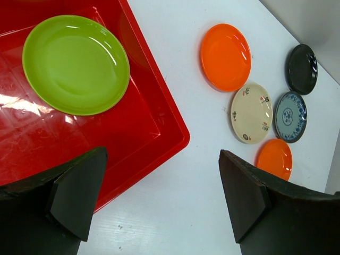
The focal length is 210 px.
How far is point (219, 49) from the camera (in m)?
0.471
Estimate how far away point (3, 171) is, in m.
0.293
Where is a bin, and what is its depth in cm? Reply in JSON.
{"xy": [133, 133], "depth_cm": 38.5}
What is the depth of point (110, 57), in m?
0.346
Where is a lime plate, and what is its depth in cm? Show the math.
Position in the image: (76, 63)
Opposite edges: (41, 99), (109, 31)
Size in pixels = √((109 - 41)² + (99 - 31)²) = 96 px
True size ≈ 14.7 cm
Distance from the camera = focal length · true size / size in pixels = 210 · 14.7 / 96 = 32.2 cm
